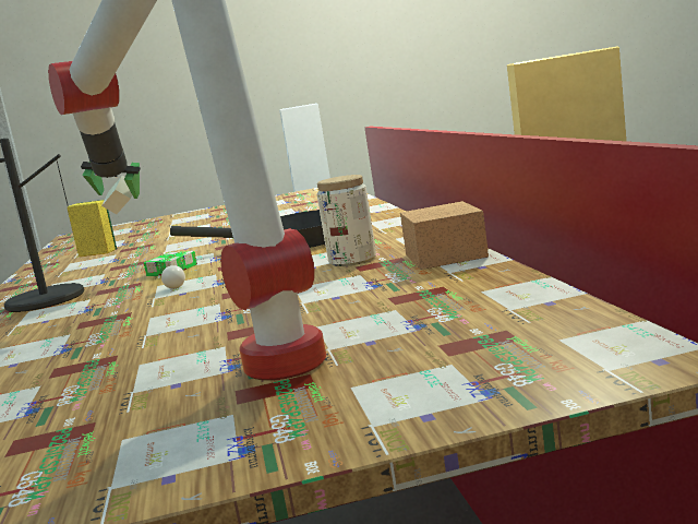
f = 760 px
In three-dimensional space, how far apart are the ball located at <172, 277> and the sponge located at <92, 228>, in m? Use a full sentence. The estimated distance from the sponge located at <92, 228> to the ball located at <172, 277> is 0.2 m.
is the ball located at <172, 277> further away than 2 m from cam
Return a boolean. false
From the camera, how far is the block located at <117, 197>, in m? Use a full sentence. The block located at <117, 197> lies at roughly 1.3 m from the camera.
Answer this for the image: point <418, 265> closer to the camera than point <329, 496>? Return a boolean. false
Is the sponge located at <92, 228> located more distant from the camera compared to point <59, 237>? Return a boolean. false
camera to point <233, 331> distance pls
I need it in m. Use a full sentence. Relative to the camera, point <233, 331> sits at a depth of 1.1 m.
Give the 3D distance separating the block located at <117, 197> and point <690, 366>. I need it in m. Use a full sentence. The actual distance between the block located at <117, 197> and point <690, 366> is close to 0.9 m.
